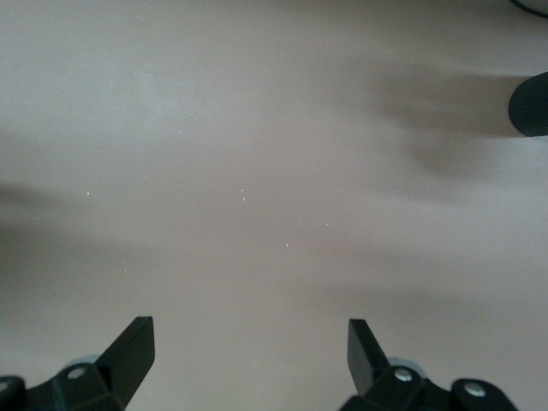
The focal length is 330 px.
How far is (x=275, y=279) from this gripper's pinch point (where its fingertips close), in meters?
0.423

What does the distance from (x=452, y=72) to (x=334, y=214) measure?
0.981 ft

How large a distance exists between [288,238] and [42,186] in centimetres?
43.4

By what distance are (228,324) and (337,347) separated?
20.2cm

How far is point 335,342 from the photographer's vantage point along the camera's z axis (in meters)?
0.594

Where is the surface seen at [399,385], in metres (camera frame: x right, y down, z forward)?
(0.037, 0.054, 0.099)

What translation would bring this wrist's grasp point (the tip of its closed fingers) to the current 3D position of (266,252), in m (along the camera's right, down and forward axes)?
(-0.006, 0.019, 0.411)

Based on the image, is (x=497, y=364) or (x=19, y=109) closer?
(x=19, y=109)

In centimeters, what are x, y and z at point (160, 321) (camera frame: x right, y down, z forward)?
(-20.8, 20.7, 59.4)

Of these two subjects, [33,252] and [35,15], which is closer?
[35,15]

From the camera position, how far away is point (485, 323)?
0.586 metres

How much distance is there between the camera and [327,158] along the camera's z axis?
553 mm

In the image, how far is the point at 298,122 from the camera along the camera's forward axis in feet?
1.791

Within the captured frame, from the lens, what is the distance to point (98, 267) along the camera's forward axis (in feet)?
1.913

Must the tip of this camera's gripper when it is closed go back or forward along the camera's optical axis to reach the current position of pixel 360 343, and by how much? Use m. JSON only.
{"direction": "back", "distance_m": 0.038}

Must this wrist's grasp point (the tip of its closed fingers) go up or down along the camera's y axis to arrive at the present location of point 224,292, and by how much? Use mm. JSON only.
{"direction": "down", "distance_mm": 92}

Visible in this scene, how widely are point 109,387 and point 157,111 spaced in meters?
0.505

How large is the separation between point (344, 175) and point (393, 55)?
0.683 ft

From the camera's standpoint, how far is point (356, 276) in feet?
1.896

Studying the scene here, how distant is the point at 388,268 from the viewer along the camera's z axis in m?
0.575

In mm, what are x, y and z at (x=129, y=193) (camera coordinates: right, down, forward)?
(-251, -22, 565)

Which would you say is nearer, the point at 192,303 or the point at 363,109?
the point at 363,109

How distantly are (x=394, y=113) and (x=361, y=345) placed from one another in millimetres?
494

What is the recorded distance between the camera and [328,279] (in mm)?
579

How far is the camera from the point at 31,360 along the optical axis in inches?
23.93
